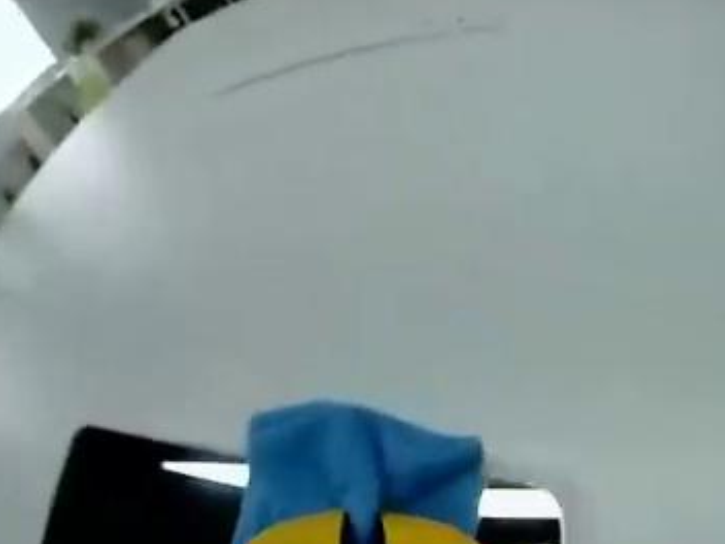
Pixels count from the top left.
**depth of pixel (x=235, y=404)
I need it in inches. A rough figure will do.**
Estimated at 7 in.

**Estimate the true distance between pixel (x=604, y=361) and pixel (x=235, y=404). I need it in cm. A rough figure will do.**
Estimated: 15 cm.

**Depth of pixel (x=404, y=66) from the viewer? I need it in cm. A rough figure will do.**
It's roughly 32 cm from the lens.

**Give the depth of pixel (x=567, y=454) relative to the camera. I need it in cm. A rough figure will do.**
That's 12 cm.

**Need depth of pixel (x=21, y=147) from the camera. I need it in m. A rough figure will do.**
Pixel (x=21, y=147) sits about 3.48 m away.

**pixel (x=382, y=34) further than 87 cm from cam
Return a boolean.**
False

